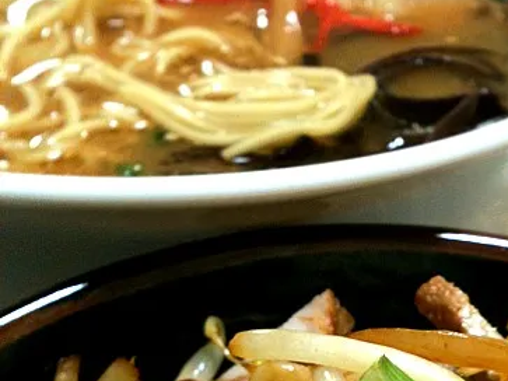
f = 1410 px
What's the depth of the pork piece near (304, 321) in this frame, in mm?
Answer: 193 millimeters
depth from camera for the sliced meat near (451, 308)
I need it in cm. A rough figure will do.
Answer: 19 centimeters
